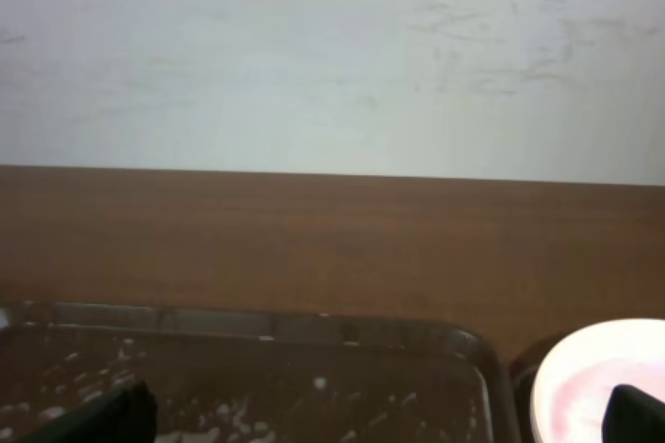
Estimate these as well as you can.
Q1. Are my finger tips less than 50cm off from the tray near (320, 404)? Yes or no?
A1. Yes

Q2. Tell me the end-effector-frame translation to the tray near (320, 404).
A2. 3.7cm to the left, 15.4cm down, 15.7cm forward

